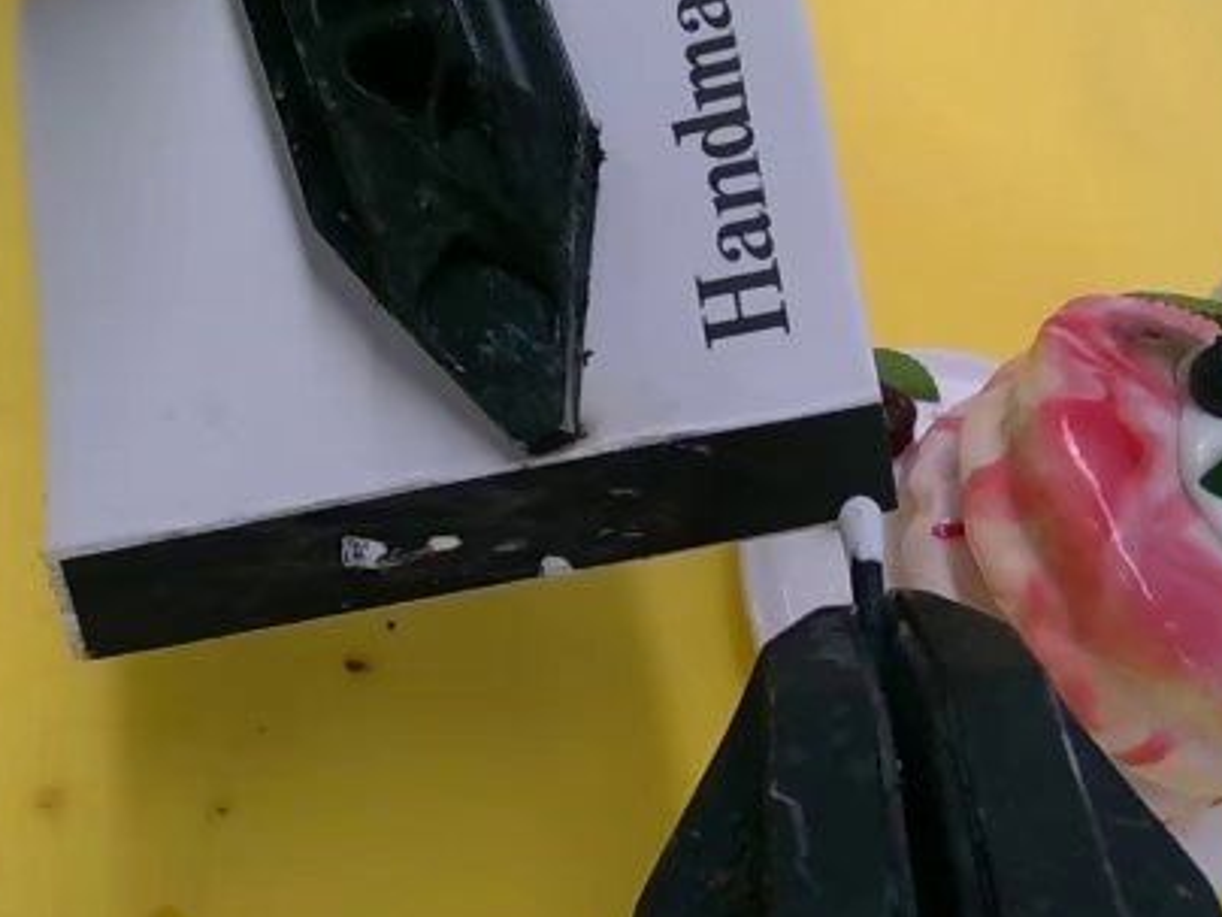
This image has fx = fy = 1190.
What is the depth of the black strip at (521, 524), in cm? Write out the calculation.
Real span ≈ 7.9 cm
Edge pixels: (72, 608), (887, 456)
Span in pixels = √((887 − 72)² + (608 − 456)²) = 829 px
Distance from the camera = focal length × real span / span in pixels = 1190 × 7.9 / 829 = 11.3 cm
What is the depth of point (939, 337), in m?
0.28
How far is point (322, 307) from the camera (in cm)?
11.3
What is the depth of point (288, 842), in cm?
15.8
